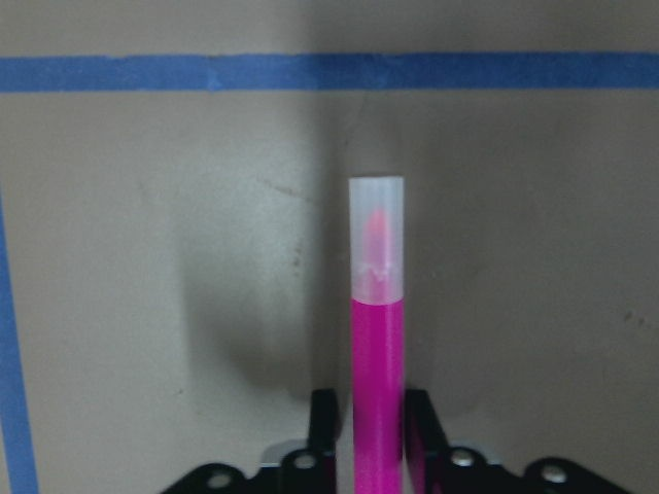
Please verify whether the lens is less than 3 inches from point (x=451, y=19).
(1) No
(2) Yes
1

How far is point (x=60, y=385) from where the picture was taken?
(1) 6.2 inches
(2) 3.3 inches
1

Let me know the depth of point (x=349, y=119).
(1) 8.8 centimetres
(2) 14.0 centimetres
2

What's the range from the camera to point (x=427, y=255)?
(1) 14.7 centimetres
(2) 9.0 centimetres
1

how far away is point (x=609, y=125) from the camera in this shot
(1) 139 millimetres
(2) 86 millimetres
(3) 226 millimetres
1

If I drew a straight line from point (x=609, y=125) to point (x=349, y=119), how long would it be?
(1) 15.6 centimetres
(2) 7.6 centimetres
2

